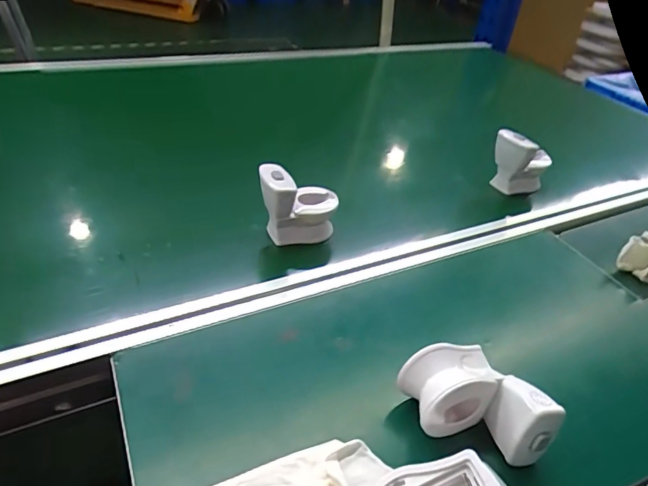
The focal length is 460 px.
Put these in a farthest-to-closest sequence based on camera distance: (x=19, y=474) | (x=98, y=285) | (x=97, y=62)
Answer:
(x=98, y=285) > (x=97, y=62) > (x=19, y=474)

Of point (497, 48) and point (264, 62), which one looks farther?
point (497, 48)

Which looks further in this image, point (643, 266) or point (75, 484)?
point (75, 484)

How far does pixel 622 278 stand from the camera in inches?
24.28

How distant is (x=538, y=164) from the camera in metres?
0.75

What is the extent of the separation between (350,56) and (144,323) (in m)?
1.02

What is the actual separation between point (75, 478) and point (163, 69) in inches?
33.46

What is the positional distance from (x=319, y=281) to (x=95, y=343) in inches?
9.61

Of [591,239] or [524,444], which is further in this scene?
[591,239]

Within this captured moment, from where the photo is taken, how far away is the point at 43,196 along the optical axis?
1.14 metres

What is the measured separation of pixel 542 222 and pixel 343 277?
34.8 centimetres

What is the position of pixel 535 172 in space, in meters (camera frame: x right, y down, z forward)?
(0.346, -0.115, 0.752)

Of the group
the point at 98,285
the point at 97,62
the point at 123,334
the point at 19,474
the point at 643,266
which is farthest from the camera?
the point at 98,285

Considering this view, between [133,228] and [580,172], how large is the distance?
5.576 feet

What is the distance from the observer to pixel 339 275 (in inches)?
21.85

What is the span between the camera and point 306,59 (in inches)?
46.13

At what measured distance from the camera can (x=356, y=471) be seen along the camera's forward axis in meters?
0.38

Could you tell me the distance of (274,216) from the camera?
1.895 ft

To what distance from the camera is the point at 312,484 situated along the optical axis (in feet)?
1.20

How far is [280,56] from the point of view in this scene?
3.690ft

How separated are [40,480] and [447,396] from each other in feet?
2.79

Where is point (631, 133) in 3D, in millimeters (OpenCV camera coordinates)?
(1185, -420, 1768)

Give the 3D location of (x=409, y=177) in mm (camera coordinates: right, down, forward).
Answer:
(499, -384, 2686)
